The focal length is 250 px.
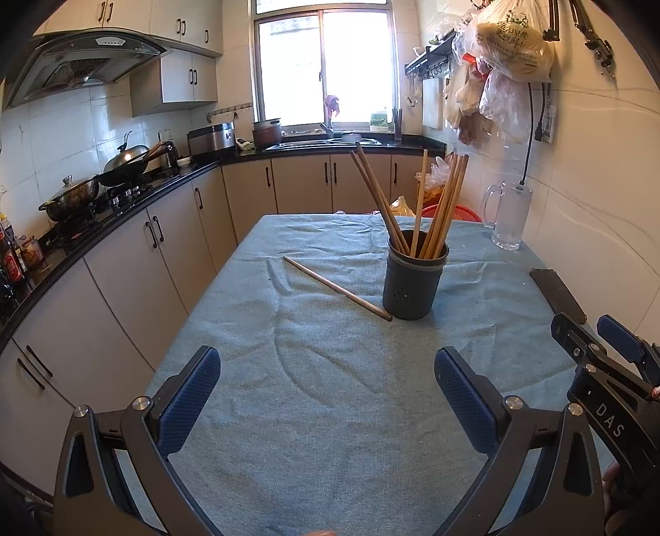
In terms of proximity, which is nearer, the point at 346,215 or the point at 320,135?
the point at 346,215

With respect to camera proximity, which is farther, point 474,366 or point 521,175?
point 521,175

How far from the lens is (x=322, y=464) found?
185 millimetres

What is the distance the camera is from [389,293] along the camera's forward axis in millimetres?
338

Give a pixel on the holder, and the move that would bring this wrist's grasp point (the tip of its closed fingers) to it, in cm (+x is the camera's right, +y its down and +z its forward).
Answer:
(413, 280), offset (10.5, -2.7, 16.9)

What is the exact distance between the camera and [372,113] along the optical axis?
1.696 metres

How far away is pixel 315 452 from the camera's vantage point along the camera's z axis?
195mm

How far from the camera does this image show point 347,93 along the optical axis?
1659 mm

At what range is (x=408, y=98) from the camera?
147.6 centimetres

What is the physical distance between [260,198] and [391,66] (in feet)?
4.859

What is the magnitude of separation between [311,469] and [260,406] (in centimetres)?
8.8

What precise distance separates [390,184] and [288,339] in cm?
137.6

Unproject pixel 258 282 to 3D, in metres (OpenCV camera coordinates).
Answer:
(-0.119, 0.013, 0.419)

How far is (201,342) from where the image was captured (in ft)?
1.010

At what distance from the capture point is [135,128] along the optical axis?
1.111 metres

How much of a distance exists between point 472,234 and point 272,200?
4.342ft

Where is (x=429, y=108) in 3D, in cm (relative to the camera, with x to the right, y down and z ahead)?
(68.5, -112.2, 134.6)

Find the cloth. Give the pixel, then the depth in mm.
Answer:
[314, 412], 234 mm

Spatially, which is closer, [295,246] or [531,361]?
[531,361]
